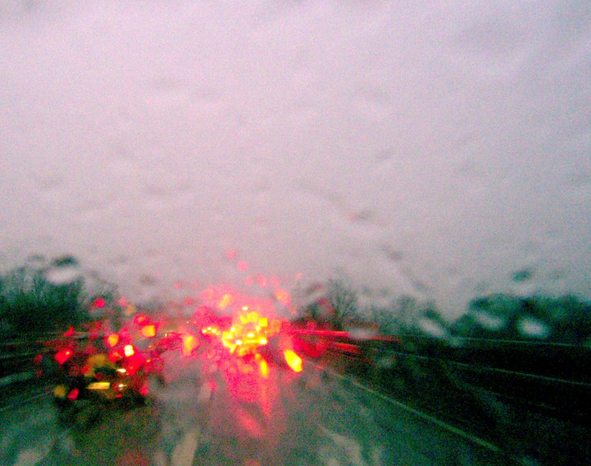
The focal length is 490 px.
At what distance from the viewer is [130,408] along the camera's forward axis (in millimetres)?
7085

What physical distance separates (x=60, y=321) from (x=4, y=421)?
1.68 m

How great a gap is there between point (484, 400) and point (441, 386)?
1560mm

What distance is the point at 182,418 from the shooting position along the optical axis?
700 cm

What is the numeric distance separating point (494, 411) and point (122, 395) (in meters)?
6.00

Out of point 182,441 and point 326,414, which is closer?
point 182,441

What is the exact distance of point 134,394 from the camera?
732 cm

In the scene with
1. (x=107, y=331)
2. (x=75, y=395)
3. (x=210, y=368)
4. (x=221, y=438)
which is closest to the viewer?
(x=221, y=438)

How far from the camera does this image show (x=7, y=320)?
41.5 m

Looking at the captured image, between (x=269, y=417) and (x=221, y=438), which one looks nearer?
(x=221, y=438)

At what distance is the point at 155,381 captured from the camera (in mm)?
9874

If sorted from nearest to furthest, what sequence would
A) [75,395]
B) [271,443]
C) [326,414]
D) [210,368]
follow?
[271,443] → [75,395] → [326,414] → [210,368]

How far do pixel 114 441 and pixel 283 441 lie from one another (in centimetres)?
280

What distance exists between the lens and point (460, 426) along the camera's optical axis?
7190mm

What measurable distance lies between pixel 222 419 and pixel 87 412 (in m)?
2.12

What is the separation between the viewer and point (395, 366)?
12956 mm

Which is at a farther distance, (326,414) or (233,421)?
(326,414)

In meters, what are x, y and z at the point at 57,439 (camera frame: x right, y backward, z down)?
(-3.30, -6.02, 2.80)

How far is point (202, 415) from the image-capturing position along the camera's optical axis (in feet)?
24.8

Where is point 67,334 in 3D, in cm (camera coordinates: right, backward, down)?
(-363, -719, 154)

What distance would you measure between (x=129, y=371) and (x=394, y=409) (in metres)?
4.69

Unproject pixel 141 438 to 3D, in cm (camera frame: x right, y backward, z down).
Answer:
(-213, -623, 279)

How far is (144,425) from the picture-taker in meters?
6.87
